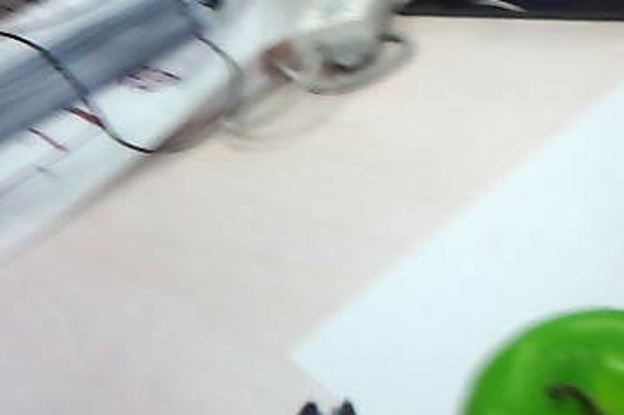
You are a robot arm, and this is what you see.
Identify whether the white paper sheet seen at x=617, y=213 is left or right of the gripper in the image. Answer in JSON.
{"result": "right"}
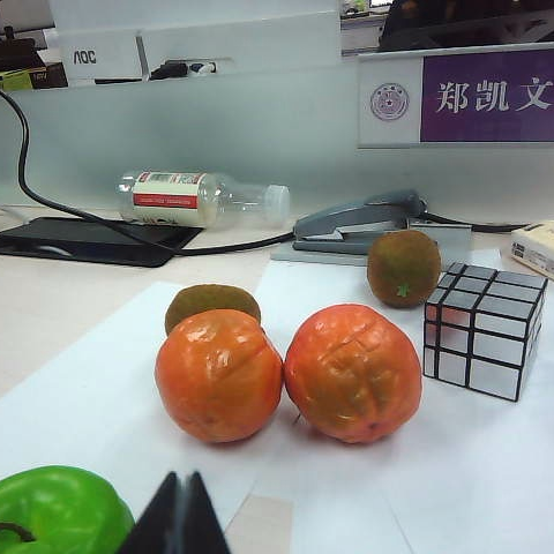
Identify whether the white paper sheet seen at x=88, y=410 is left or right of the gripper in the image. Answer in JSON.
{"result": "left"}
